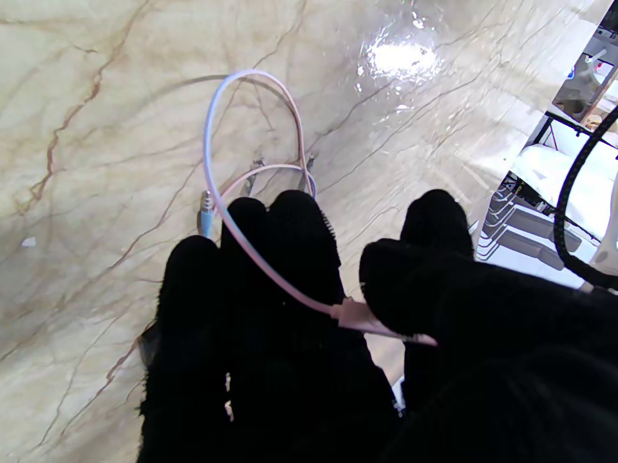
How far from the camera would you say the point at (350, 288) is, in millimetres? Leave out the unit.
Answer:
520
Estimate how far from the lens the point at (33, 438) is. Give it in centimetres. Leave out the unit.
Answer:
24.4
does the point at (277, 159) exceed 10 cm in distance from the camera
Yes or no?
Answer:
yes
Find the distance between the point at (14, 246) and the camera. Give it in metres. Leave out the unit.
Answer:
0.162
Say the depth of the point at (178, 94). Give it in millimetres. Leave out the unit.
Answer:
169
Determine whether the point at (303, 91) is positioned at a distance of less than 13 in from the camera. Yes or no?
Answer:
yes
